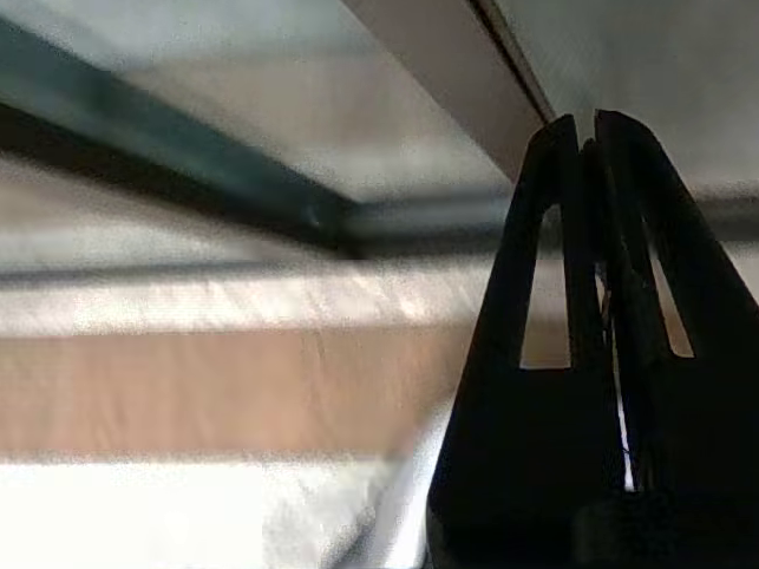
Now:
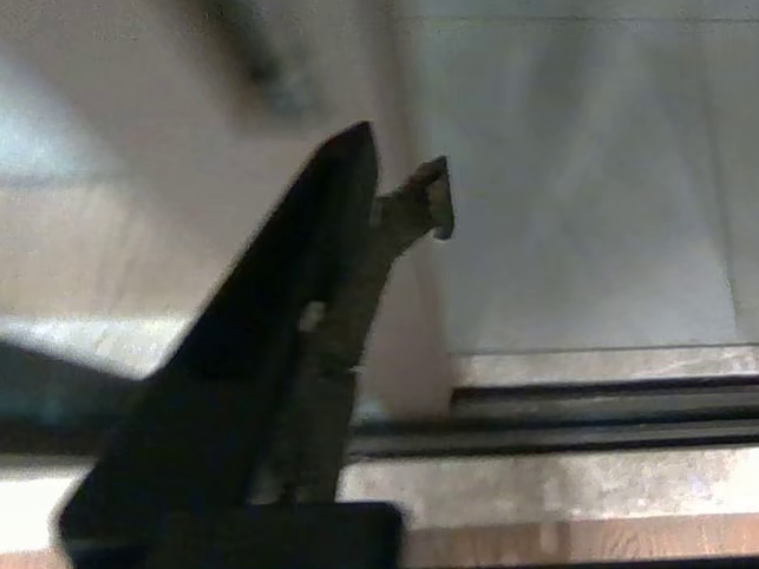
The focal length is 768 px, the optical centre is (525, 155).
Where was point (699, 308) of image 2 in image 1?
out of view
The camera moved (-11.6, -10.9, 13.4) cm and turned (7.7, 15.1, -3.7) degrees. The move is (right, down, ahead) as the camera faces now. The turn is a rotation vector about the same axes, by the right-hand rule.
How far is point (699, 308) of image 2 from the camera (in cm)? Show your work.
Same point in image 1: out of view, so can't triangulate
Depth ≈ 124.0 cm
